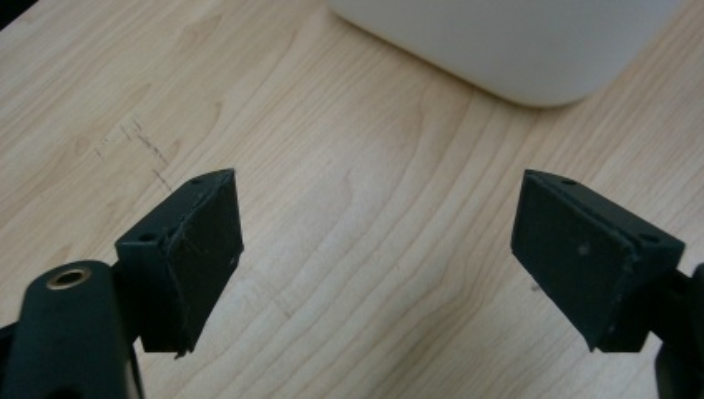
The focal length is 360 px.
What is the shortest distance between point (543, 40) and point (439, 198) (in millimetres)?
93

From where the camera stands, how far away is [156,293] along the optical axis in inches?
2.56

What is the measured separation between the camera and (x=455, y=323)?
0.142 metres

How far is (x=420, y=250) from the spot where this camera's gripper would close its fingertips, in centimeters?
5.2

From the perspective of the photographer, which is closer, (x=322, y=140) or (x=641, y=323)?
(x=641, y=323)

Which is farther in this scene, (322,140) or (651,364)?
(322,140)

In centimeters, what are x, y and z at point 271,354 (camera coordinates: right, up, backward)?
(-3.4, -6.6, -15.3)

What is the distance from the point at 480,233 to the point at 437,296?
0.033 m

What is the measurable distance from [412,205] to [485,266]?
0.133ft

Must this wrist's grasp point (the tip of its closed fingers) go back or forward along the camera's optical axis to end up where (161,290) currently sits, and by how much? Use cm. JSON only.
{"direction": "back", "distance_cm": 4.7}

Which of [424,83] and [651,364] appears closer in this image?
[651,364]

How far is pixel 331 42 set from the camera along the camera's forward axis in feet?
0.705

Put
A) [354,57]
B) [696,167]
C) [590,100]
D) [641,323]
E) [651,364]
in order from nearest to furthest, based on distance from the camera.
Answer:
[641,323], [651,364], [696,167], [590,100], [354,57]

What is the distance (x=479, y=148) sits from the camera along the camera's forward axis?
168 mm

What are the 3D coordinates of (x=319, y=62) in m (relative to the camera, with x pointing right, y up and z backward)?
(-0.019, 0.080, -0.211)

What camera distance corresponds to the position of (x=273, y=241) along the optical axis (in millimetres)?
173

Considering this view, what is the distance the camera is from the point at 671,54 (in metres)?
0.164

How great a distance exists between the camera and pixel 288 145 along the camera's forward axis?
0.193 metres

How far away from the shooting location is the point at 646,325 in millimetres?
70

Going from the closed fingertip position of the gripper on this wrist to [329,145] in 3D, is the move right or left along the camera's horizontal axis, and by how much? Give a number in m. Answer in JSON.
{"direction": "left", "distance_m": 0.022}

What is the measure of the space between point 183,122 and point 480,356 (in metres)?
0.202

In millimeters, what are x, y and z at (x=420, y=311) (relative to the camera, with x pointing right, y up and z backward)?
(28, -45, -146)

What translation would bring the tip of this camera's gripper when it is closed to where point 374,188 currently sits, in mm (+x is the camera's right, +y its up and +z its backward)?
(1, 7, -60)

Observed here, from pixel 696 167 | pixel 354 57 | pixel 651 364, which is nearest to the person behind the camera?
pixel 651 364

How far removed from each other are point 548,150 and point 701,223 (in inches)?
2.35

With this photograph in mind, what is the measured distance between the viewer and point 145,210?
7.78 inches

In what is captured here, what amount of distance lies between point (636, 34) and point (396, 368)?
186 mm
